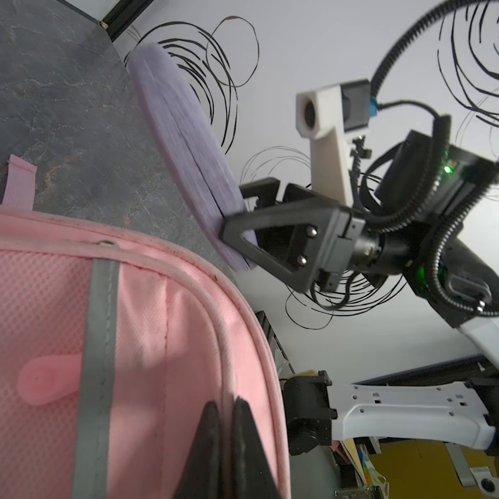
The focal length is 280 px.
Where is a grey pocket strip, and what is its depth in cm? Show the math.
Location: (90, 475)
Edges: (80, 378), (113, 381)
Size in the image = sqrt((113 - 80)**2 + (381 - 378)**2) = 33 px
Physical size ~ 1.0 cm
Distance from the camera = focal length * physical size / size in the image = 280 * 1.0 / 33 = 8.5 cm
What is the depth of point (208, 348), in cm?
8.9
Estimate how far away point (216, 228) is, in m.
0.193
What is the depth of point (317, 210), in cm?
19.0
